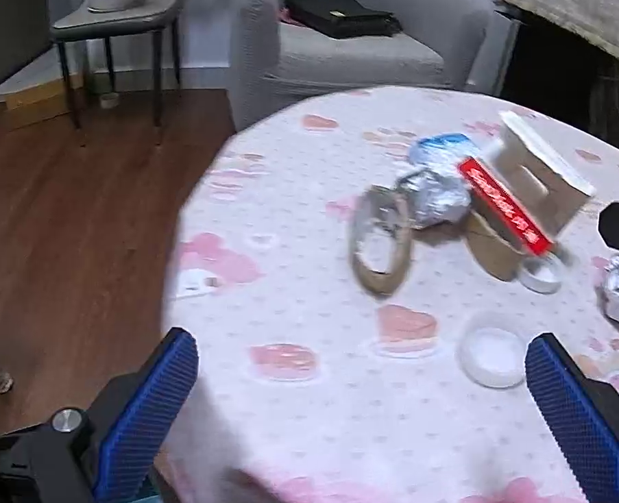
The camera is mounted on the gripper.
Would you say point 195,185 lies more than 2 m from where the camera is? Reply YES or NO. NO
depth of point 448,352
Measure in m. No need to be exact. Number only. 0.19
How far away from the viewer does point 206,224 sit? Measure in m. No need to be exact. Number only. 0.25
